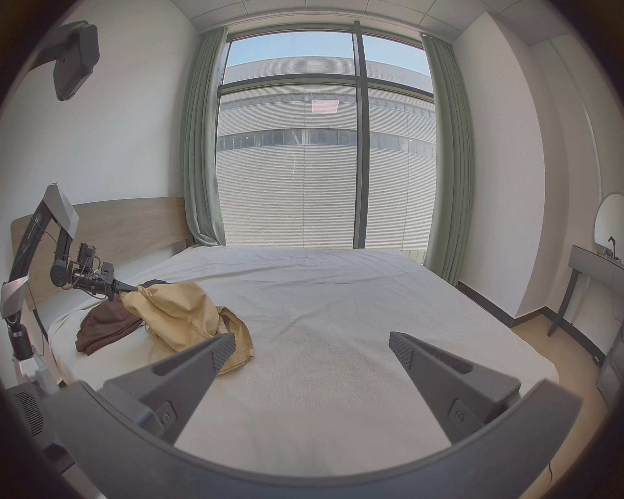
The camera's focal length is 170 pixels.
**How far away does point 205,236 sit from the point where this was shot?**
1.42 m

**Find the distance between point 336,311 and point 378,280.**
0.37 m

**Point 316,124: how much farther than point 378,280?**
0.51 m

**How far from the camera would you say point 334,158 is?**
1.44 m

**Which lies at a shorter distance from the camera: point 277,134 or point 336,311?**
Point 336,311

